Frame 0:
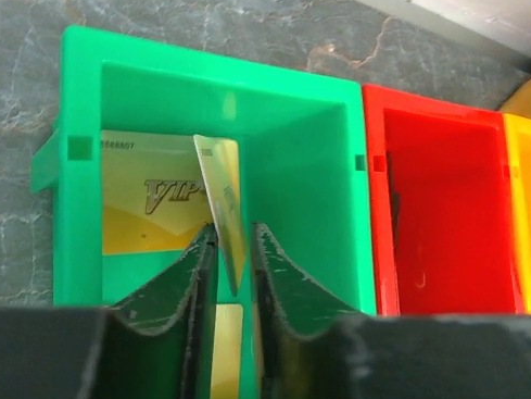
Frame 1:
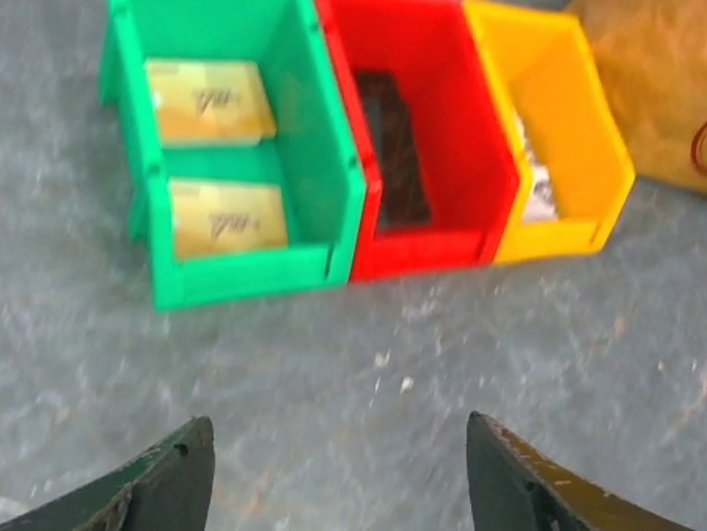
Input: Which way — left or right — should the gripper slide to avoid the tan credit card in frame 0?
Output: Right
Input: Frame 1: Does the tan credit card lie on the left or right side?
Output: Left
